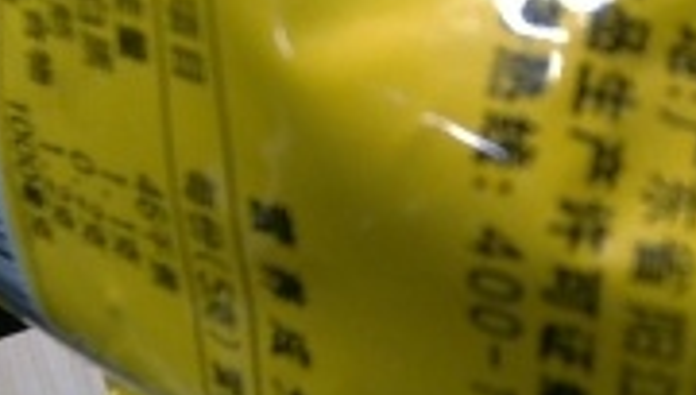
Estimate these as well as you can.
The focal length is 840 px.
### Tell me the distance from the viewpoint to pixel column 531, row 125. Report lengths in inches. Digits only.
2.0

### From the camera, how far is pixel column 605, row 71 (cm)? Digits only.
5.0

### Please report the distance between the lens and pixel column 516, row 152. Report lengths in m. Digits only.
0.051

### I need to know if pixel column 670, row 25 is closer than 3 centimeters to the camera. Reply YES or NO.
NO

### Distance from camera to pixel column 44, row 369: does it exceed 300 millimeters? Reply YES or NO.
YES

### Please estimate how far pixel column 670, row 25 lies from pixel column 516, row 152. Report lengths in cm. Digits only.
1.3

